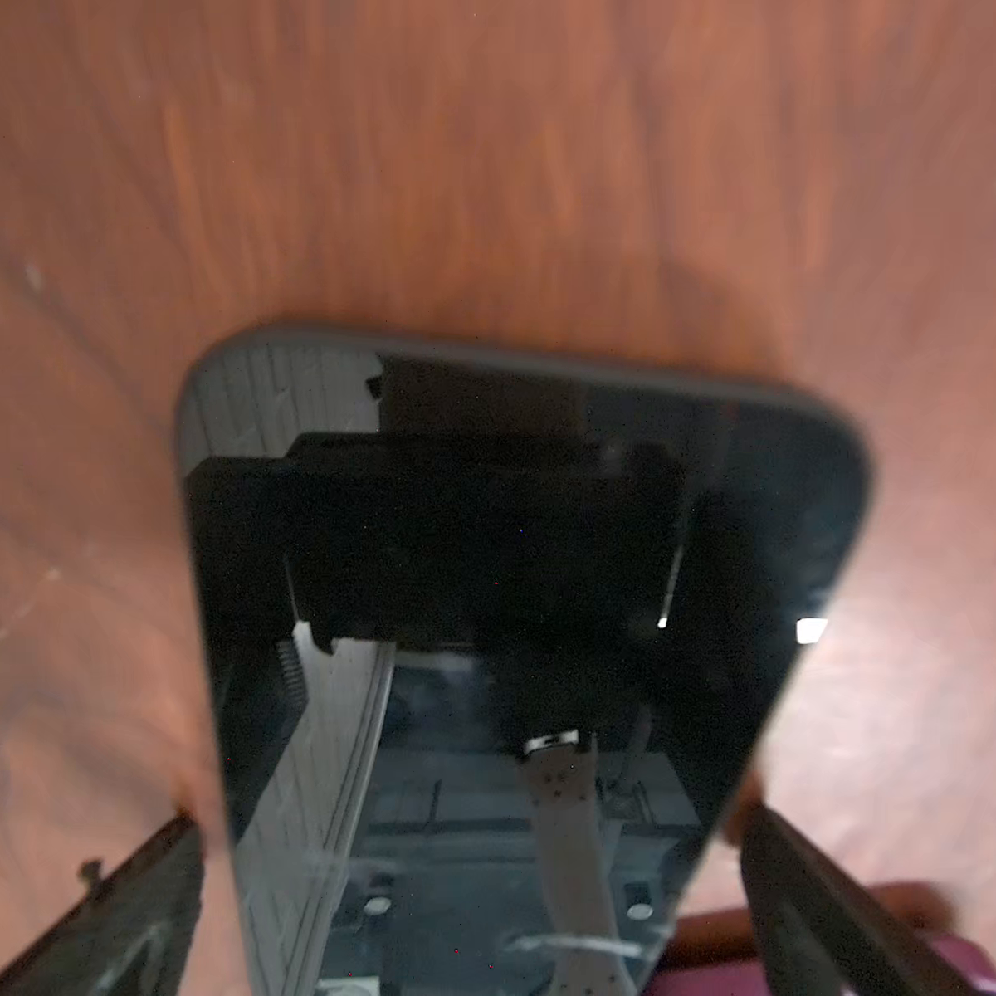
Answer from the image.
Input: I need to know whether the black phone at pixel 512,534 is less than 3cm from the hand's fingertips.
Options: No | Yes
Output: No
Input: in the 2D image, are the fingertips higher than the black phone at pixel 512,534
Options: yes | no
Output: no
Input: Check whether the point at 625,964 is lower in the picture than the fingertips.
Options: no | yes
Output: yes
